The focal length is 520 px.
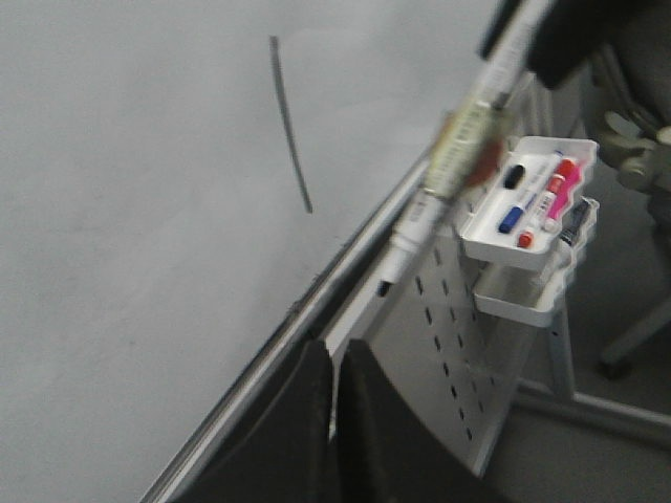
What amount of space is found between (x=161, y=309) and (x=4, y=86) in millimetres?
116

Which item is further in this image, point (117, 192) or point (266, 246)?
point (266, 246)

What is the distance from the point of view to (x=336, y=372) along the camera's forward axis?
195mm

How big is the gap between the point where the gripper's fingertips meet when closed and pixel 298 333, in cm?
21.5

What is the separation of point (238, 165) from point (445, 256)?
0.951ft

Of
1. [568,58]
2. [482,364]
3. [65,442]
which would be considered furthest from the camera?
[482,364]

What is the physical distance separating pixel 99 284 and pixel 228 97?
11.2 centimetres

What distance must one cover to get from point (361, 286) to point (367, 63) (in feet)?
0.537

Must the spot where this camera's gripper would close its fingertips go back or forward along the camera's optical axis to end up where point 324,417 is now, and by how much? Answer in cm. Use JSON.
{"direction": "back", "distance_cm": 3.4}

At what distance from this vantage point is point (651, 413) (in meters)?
0.937

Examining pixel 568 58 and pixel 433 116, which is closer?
pixel 568 58

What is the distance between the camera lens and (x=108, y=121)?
221 millimetres

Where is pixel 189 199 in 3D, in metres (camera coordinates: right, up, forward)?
(-0.073, 0.015, 0.257)

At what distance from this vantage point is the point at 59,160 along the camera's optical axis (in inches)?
8.19

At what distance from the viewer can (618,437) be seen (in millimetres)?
1002

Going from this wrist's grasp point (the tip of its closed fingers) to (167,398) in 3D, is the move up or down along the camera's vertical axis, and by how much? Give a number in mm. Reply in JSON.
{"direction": "down", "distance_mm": 51}

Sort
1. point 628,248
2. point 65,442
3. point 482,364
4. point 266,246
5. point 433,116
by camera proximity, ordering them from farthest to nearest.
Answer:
point 628,248 > point 482,364 > point 433,116 > point 266,246 > point 65,442

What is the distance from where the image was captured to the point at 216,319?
27.9 centimetres

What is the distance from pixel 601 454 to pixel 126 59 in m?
1.088

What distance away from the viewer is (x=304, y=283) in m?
0.333

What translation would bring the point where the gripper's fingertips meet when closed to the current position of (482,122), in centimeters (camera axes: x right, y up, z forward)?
(5.4, 7.3, 7.3)

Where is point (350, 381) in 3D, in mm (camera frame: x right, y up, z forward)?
(3, -27, 93)

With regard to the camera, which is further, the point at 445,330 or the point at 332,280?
the point at 445,330

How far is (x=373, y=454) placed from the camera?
7.1 centimetres

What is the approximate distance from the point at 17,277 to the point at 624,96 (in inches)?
31.69

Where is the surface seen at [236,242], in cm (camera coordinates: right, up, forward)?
(-5.5, -0.7, 28.3)

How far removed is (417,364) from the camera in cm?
49.3
